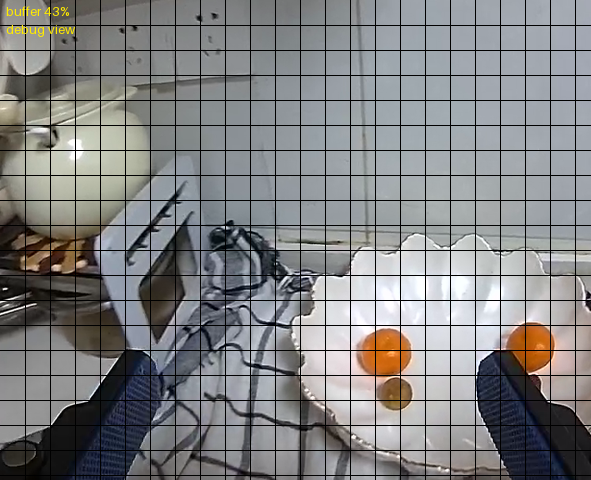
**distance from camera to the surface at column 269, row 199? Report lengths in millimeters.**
551 millimeters

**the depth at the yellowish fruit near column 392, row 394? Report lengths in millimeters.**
388 millimeters

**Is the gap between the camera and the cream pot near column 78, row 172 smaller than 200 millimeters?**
nope

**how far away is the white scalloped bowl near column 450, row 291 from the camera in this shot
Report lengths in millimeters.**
491 millimeters

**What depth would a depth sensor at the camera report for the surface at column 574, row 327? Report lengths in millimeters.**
402 millimeters

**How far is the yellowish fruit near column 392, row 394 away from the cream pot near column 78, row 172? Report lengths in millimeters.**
333 millimeters

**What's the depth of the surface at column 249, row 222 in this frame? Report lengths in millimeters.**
574 millimeters

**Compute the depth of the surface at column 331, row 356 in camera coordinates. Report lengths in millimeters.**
425 millimeters

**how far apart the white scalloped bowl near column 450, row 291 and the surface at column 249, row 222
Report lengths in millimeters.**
243 millimeters

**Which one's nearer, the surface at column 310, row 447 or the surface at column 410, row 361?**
the surface at column 310, row 447

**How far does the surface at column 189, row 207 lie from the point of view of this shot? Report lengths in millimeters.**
512 millimeters

